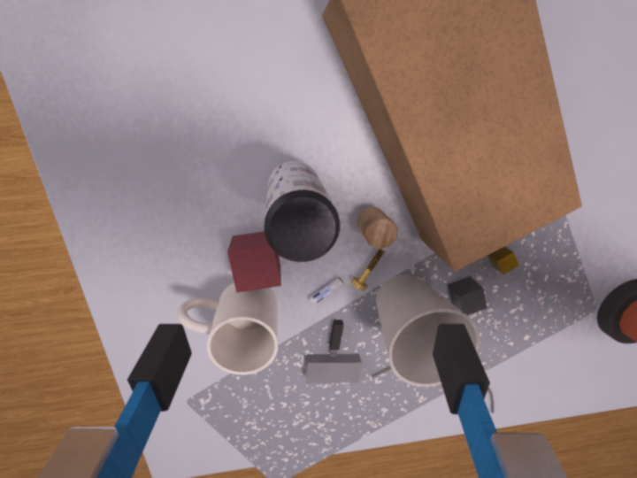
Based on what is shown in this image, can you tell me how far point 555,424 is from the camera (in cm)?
151.2

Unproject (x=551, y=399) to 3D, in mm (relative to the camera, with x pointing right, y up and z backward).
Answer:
(346, -238, -521)

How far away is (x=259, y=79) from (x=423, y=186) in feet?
0.585

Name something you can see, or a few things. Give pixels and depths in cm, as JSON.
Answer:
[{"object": "can", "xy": [299, 213], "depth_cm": 23.5}, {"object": "cylinder", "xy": [377, 227], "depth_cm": 34.5}, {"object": "cube", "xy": [253, 263], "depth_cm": 34.1}, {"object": "cup", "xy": [420, 334], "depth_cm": 40.8}, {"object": "bolt", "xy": [367, 272], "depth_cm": 39.5}, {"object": "battery", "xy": [326, 290], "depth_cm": 40.1}]

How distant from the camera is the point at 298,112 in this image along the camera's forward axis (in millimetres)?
338

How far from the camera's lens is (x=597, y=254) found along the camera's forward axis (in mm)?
436

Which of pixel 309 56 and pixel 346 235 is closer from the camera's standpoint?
pixel 309 56

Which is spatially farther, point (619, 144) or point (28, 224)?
point (28, 224)

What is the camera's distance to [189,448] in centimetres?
47.7

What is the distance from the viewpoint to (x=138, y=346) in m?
0.412

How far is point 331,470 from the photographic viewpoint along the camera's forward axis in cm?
146.2

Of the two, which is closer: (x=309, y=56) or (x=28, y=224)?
(x=309, y=56)

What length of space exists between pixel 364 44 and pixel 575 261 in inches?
14.94

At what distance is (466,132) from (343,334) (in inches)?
10.67

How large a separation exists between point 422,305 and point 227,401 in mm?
289

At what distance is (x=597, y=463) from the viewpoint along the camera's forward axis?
1643 mm

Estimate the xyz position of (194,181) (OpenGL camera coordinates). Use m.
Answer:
(-0.124, 0.057, -0.351)

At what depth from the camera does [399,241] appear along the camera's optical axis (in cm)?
40.0
